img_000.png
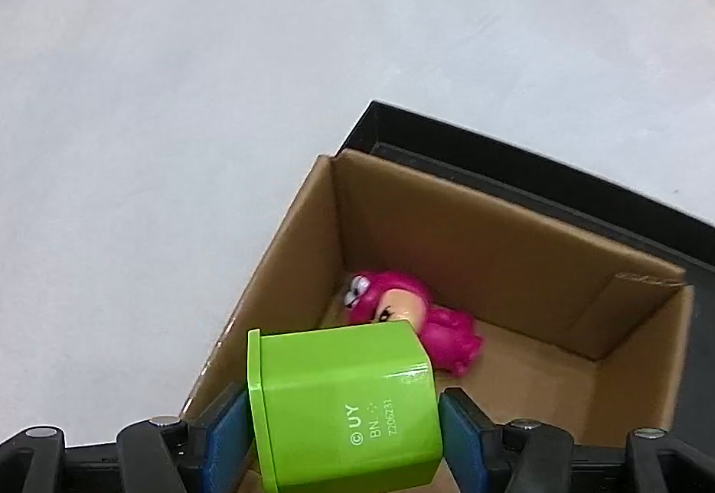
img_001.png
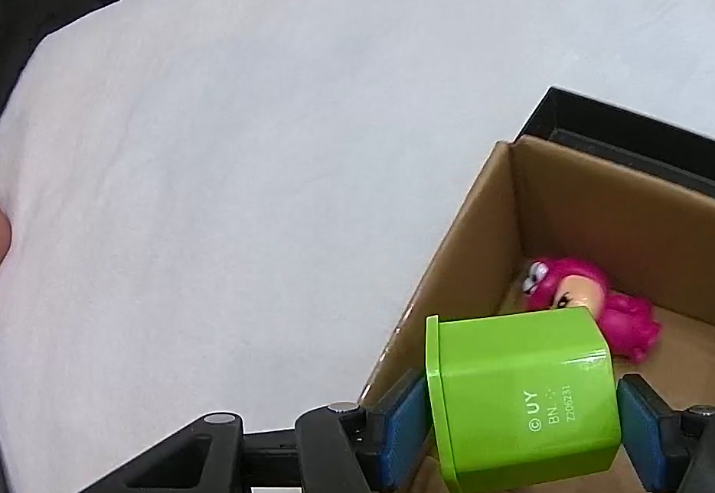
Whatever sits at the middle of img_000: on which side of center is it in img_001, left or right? Right
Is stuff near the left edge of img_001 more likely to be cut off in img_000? Yes
